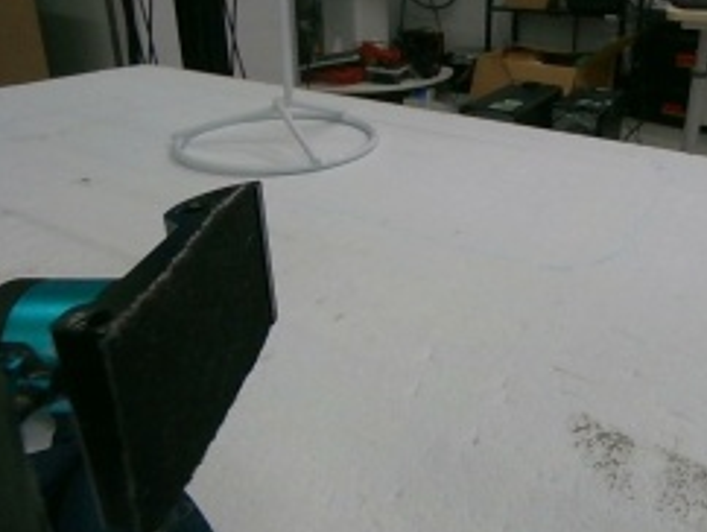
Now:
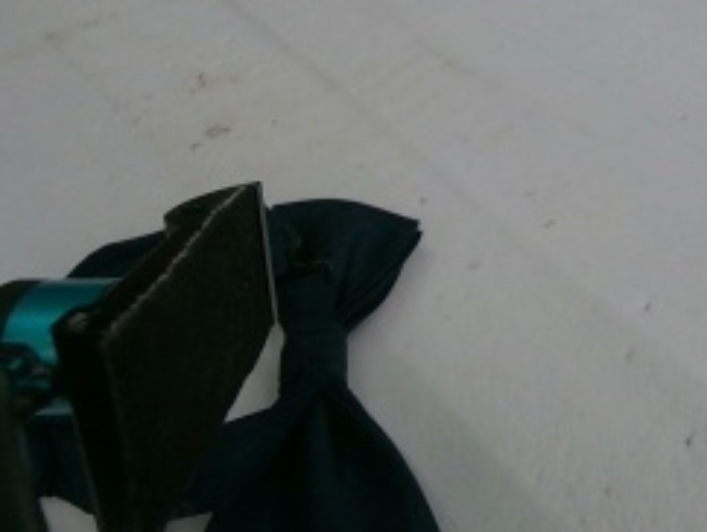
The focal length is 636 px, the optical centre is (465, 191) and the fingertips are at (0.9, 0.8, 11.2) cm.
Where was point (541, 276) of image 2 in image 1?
[332, 352]
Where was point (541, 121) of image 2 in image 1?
[332, 253]
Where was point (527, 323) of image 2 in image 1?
[319, 387]
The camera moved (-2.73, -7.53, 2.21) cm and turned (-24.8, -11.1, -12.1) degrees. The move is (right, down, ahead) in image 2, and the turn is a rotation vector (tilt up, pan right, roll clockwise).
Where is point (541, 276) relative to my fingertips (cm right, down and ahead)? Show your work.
Same point in image 1: (332, 352)
Lens distortion: small
Without the rotation = (332, 352) rotated by (24.8, 11.1, 12.1) degrees = (458, 55)
Shift in y = 55 - 276 = -221 px
Pixels from centre = 55 - 191 = -136 px
Depth = (focal length · move down - pixels from centre · move ahead) / shift = (636 · (-7.53) - (-136) · 2.21) / (-221) = (-4789.08 - (-300.56)) / (-221) = -4488.52 / (-221) = 20.3 cm
Right of the camera = (x - centre x) · depth / focal length = (541 - 465) · 20.3 / 636 = 2.4 cm
Down from the camera = (y - centre y) · depth / focal length = (276 - 191) · 20.3 / 636 = 2.7 cm
From the fingertips = (right, down, depth) - fingertips = (2.4, 2.7, 20.3) - (0.9, 0.8, 11.2) = (1.5, 1.9, 9.1) cm
Between the fingers? no
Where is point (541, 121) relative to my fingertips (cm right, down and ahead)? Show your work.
Same point in image 1: (332, 253)
Lens distortion: small
Without the rotation = (332, 253) rotated by (24.8, 11.1, 12.1) degrees = (474, -46)
Shift in y = -46 - 121 = -167 px
Pixels from centre = -46 - 191 = -237 px
Depth = (focal length · move down - pixels from centre · move ahead) / shift = (636 · (-7.53) - (-237) · 2.21) / (-167) = (-4789.08 - (-523.77)) / (-167) = -4265.31 / (-167) = 25.5 cm
Right of the camera = (x - centre x) · depth / focal length = (541 - 465) · 25.5 / 636 = 3.0 cm
Down from the camera = (y - centre y) · depth / focal length = (121 - 191) · 25.5 / 636 = -2.8 cm
From the fingertips = (right, down, depth) - fingertips = (3.0, -2.8, 25.5) - (0.9, 0.8, 11.2) = (2.1, -3.6, 14.3) cm
Between the fingers? no
